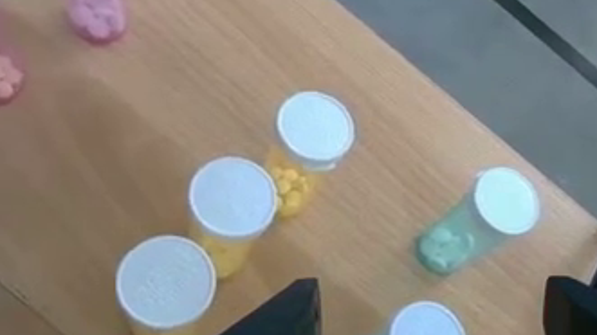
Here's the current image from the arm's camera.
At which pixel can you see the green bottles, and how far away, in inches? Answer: (480, 218), 7.9 in
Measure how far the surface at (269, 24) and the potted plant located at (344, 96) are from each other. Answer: I can't spot any potted plant.
